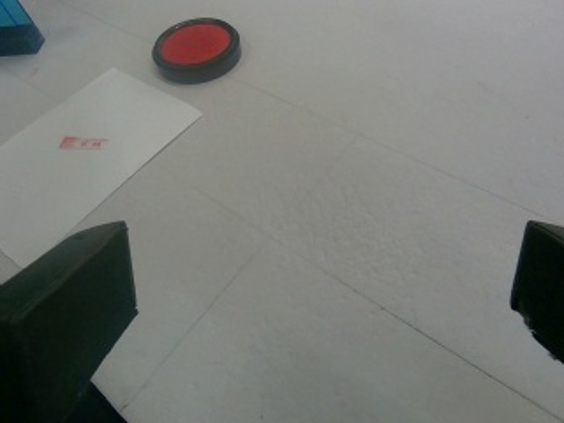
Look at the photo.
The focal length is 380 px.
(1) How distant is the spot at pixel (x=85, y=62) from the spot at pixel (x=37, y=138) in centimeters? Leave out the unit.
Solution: 8.6
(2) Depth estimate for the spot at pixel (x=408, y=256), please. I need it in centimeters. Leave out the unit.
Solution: 19.5
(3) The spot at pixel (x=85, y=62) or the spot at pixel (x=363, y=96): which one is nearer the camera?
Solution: spot at pixel (x=363, y=96)
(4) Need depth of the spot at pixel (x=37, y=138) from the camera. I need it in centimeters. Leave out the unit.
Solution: 27.2
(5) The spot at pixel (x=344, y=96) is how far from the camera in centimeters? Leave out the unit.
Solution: 26.6
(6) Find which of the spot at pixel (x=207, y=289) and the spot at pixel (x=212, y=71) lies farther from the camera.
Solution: spot at pixel (x=212, y=71)
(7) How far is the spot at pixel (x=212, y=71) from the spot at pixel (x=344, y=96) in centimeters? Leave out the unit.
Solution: 9.9
